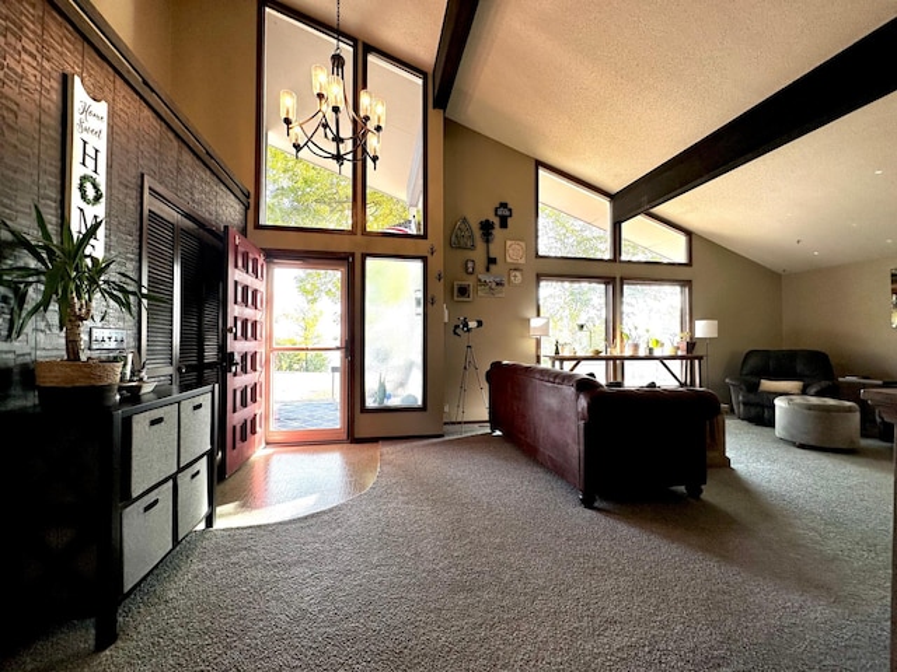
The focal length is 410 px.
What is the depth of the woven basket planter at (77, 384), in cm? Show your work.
Opposite edges: (35, 382), (120, 382)
Actual size ≈ 29.3 cm
Size in pixels = 120 - 35 = 85 px
Depth = focal length * actual size / size in pixels = 410 * 29.3 / 85 = 141.3 cm
